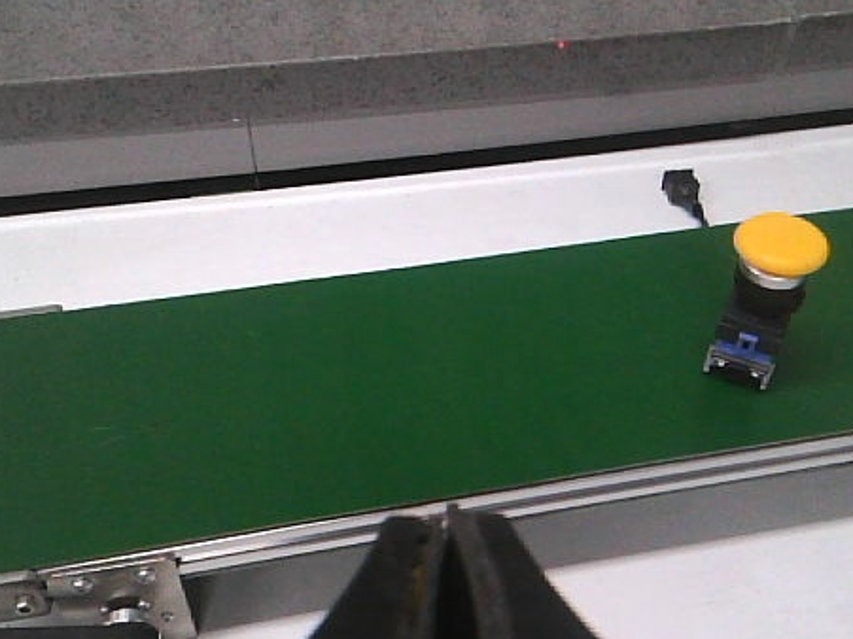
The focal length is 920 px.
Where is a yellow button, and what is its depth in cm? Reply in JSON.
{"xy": [780, 244], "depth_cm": 39.3}
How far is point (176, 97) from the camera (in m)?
0.584
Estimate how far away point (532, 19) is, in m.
0.619
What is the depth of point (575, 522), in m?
0.464
